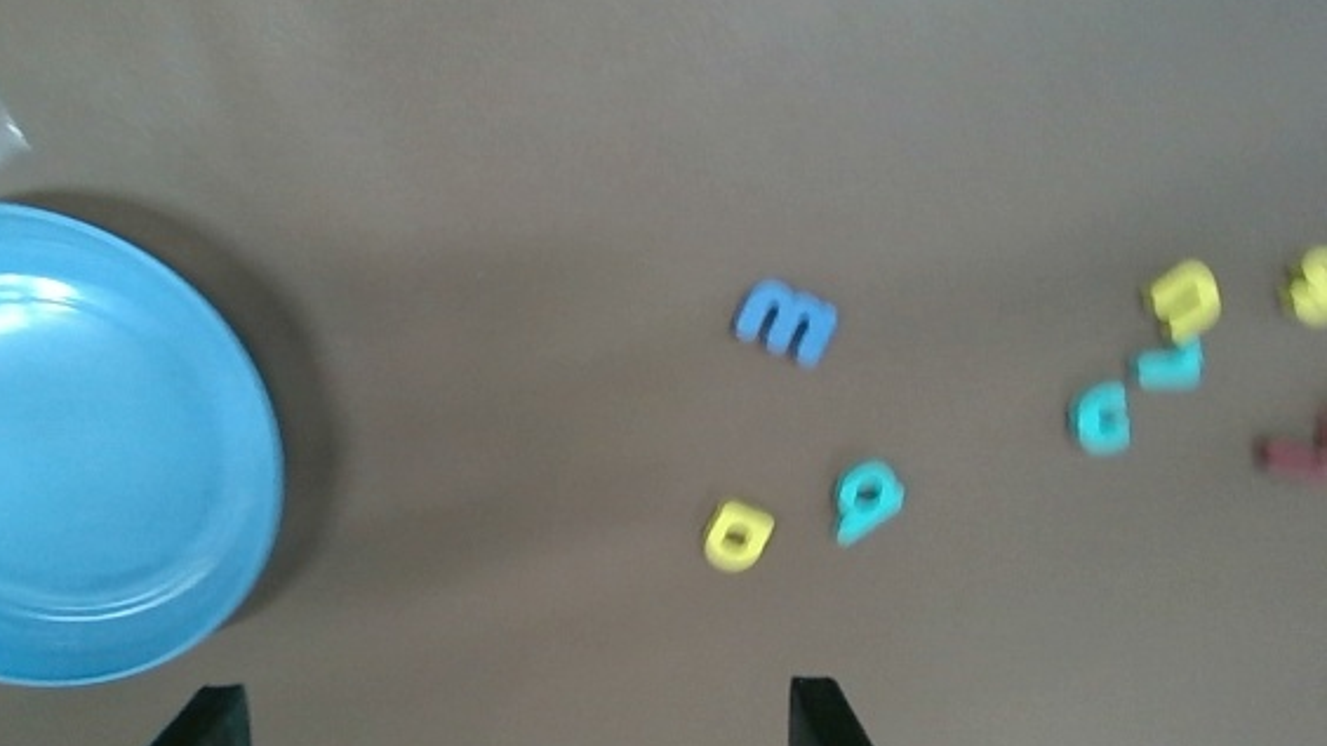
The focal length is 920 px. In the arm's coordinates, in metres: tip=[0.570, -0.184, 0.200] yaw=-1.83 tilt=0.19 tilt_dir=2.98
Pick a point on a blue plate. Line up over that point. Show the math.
Blue plate: pixel (34, 438)
Going straight down, the gripper lands at: (545, 364)
Offset right in the image ≈ -0.208 m
Offset up in the image ≈ -0.024 m
Image right, in the arm's axes = (cos(yaw), sin(yaw)) = (cos(-1.83), sin(-1.83)) = (-0.256, -0.967)
Image up, in the arm's axes = (-sin(yaw), cos(yaw)) = (0.967, -0.256)
Move = offset right * image right + offset up * image up = -0.208 * (-0.256, -0.967) + (-0.024) * (0.967, -0.256) = (0.030, 0.207) m
Goal = tip + move = (0.570, -0.184) + (0.030, 0.207) = (0.600, 0.023) m
Distance to move = sqrt(0.030^2 + 0.207^2) = 0.209 m
Already lined up (within 0.02 m)? 0.209 >= 0.02, so no
